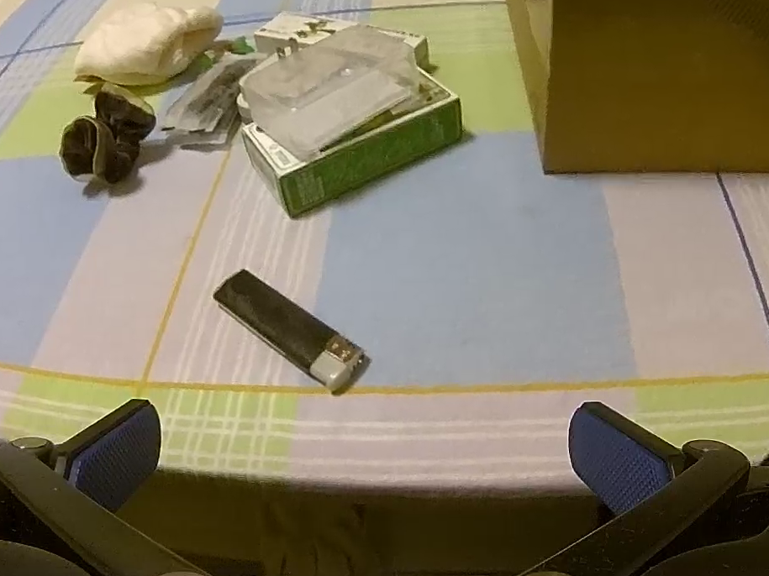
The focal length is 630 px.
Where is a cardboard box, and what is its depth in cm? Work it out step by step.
Pixel: (302, 185)
Opposite edges: (260, 172), (461, 117)
Apparent size = sqrt((461 - 260)^2 + (172 - 117)^2) = 208 px
Real size ≈ 12.0 cm
Distance from the camera = focal length * real size / apparent size = 630 * 12.0 / 208 = 36.3 cm
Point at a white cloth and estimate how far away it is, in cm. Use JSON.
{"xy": [139, 44], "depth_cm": 42.9}
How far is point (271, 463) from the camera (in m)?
0.248
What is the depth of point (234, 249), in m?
0.332
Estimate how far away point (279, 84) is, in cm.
38.4
